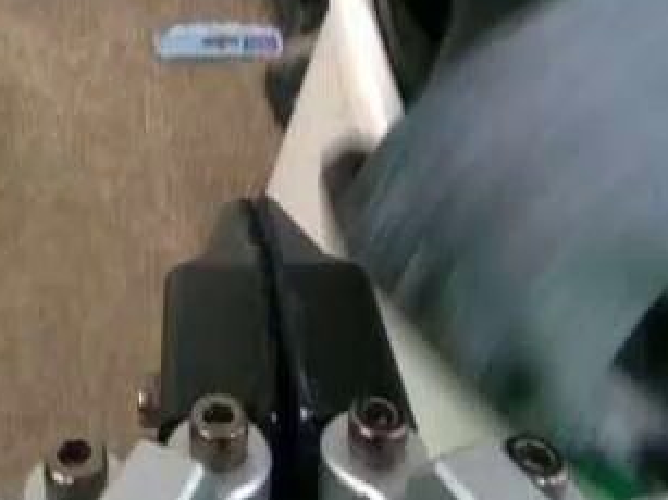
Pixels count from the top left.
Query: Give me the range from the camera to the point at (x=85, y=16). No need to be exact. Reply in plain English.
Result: From where the picture was taken, the point at (x=85, y=16) is about 504mm away.
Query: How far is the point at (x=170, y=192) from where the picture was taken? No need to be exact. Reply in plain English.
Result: In camera coordinates, the point at (x=170, y=192) has a depth of 480mm.
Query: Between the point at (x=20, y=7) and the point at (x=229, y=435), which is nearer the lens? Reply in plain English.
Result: Of the point at (x=229, y=435) and the point at (x=20, y=7), nearest the camera position is the point at (x=229, y=435).
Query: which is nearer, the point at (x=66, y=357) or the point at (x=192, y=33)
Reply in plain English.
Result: Of the point at (x=66, y=357) and the point at (x=192, y=33), the camera is closer to the point at (x=66, y=357).
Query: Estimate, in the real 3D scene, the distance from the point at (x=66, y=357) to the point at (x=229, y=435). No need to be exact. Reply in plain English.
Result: The segment joining the point at (x=66, y=357) and the point at (x=229, y=435) has a length of 349mm.
